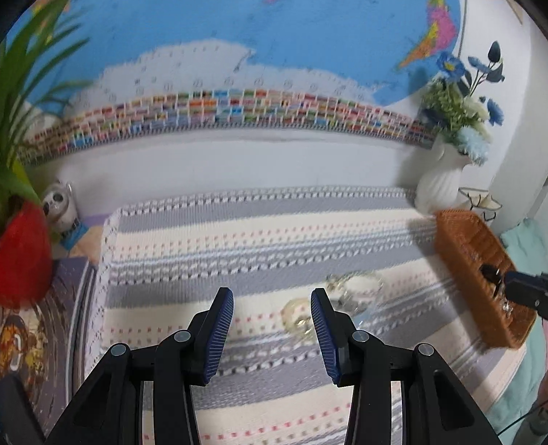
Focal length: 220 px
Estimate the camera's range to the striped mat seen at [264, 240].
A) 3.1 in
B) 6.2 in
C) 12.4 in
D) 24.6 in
C) 12.4 in
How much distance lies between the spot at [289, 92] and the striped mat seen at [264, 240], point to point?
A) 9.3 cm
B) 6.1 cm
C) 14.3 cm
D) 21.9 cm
D) 21.9 cm
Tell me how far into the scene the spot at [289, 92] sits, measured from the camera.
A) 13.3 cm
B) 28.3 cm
B) 28.3 cm
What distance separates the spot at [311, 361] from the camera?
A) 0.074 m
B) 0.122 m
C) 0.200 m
C) 0.200 m
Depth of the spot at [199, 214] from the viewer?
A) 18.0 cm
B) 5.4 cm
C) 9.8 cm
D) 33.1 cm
D) 33.1 cm
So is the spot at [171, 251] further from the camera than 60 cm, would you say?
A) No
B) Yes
A) No
